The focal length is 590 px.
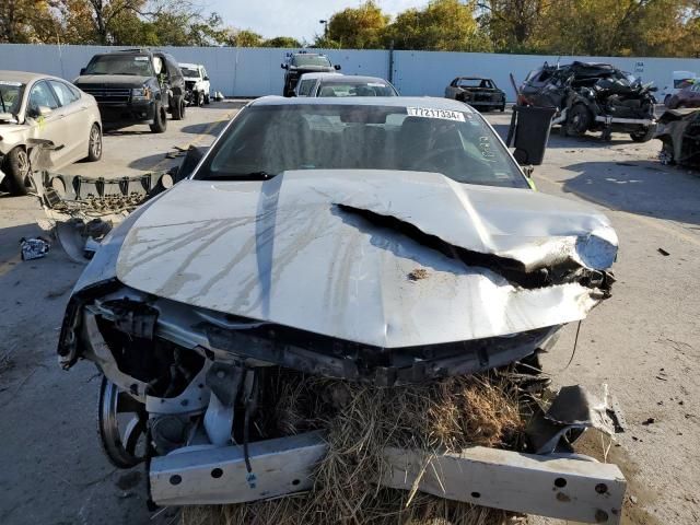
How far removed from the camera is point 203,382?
225cm

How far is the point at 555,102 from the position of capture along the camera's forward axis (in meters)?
16.3

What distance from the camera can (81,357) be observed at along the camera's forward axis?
2.31 m

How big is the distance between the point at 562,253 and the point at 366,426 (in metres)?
1.12

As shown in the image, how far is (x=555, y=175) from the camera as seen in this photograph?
11.3 metres

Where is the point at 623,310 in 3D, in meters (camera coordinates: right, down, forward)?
(2.32, 0.40, 4.96)

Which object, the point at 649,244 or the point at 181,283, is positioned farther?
the point at 649,244

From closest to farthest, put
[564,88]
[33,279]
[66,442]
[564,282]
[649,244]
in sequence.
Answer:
[564,282] < [66,442] < [33,279] < [649,244] < [564,88]

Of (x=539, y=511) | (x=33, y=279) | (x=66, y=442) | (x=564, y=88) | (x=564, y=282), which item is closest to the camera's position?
(x=539, y=511)

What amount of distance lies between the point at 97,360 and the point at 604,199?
8.67m

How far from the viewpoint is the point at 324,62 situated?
20.8m

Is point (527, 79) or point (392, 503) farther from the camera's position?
point (527, 79)

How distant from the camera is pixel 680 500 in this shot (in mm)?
2805

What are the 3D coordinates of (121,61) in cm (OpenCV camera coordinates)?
(-595, -524, 1531)

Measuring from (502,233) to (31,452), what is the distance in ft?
8.44

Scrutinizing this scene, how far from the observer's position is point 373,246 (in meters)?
2.30

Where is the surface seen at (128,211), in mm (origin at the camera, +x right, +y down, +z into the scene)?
(-2478, -569, 6566)

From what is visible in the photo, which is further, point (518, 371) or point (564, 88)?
point (564, 88)

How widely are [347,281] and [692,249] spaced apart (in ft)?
19.8

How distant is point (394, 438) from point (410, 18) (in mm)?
45550

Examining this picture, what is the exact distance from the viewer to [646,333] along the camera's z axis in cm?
455

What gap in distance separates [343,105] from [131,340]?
229 cm

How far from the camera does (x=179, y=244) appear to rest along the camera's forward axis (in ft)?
7.77
